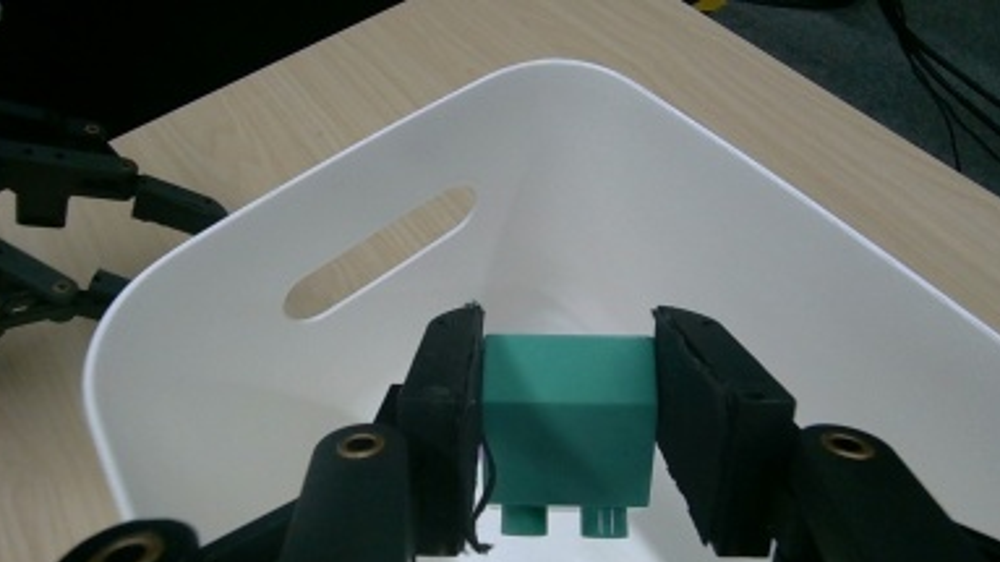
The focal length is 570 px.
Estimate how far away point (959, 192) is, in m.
0.351
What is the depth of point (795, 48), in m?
1.402
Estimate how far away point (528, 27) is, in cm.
43.9
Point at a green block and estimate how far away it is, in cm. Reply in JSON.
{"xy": [570, 424], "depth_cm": 9.3}
